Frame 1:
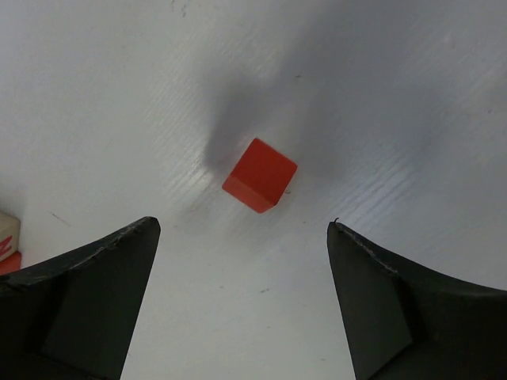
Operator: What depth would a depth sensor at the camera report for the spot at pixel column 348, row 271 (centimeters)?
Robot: 11.7cm.
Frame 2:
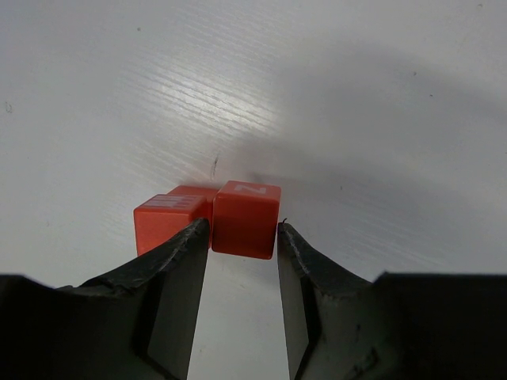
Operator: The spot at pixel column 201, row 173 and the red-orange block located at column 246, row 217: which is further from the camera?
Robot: The spot at pixel column 201, row 173.
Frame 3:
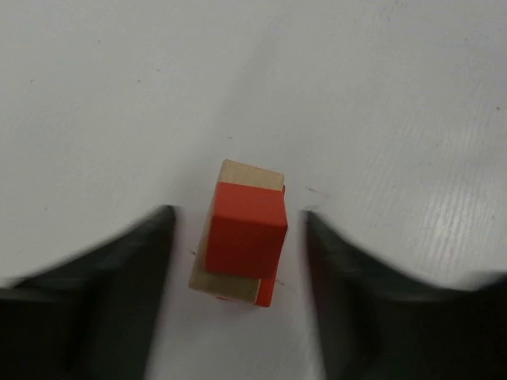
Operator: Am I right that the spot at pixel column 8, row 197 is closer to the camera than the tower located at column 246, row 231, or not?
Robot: No.
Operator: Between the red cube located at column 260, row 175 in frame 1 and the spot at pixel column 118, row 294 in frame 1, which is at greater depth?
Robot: The red cube located at column 260, row 175 in frame 1.
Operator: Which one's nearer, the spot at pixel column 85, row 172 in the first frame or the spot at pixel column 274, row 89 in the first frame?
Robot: The spot at pixel column 274, row 89 in the first frame.
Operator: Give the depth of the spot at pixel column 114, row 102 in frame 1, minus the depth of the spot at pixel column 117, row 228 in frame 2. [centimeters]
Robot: -4.0cm.
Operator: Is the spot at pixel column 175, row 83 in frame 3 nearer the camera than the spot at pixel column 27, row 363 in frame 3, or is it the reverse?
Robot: The spot at pixel column 27, row 363 in frame 3.
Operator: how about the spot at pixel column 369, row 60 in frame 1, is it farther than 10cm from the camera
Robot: Yes.
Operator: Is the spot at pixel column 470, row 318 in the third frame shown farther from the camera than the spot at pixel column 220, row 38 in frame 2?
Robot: No.
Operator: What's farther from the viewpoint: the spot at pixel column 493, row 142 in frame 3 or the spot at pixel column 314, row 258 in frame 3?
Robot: The spot at pixel column 493, row 142 in frame 3.
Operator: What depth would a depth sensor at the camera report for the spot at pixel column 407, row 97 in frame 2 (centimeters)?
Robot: 17.8cm.
